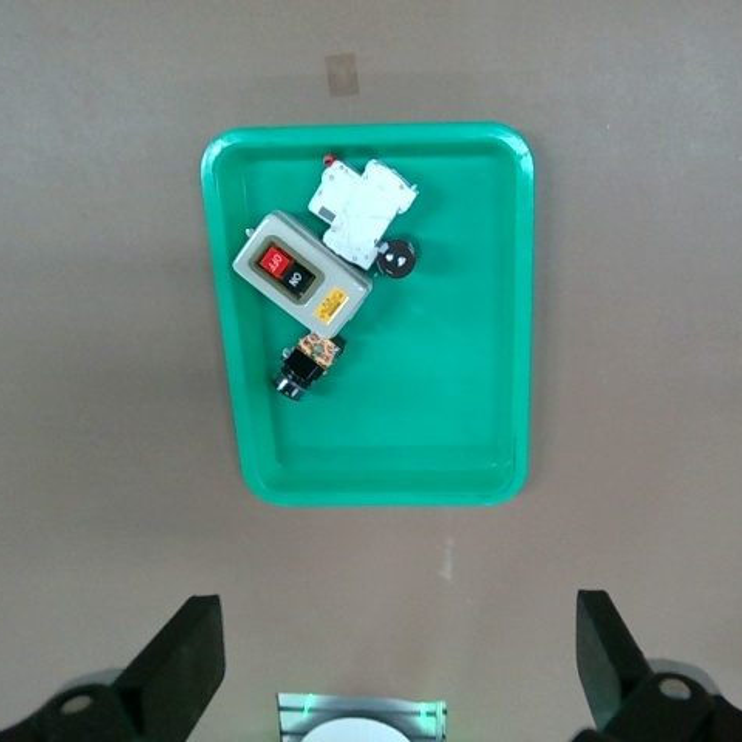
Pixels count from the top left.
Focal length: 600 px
<question>How far forward along the tool axis does the green tray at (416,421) sit relative to the gripper's fingertips, in inches?</question>
<answer>15.7 inches</answer>
